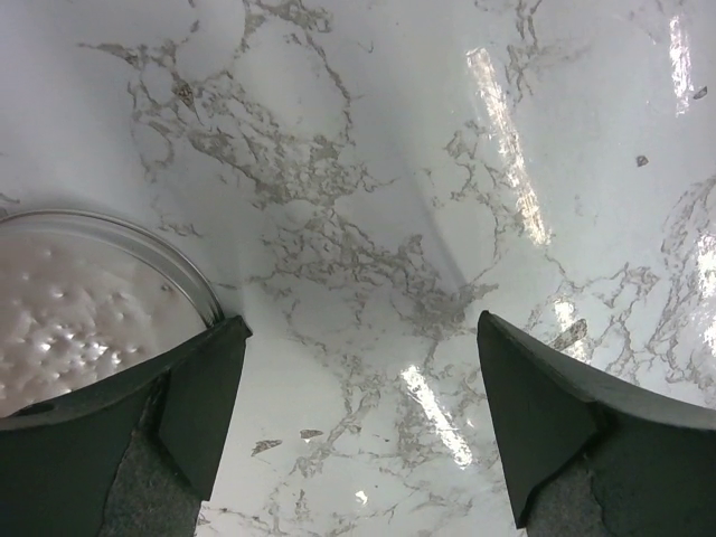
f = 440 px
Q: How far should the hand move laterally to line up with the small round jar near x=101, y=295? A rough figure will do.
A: Left 8 centimeters.
